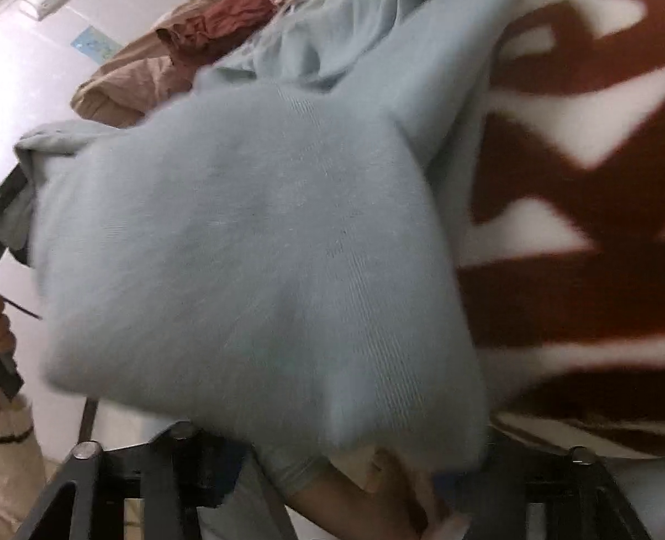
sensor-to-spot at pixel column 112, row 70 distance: 25.4 inches
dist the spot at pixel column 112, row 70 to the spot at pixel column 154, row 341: 38.4 inches
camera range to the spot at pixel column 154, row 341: 2.1 inches
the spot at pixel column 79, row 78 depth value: 70.9 inches
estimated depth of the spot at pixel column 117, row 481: 2.4 inches
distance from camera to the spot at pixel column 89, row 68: 72.9 inches
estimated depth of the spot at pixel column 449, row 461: 2.4 inches
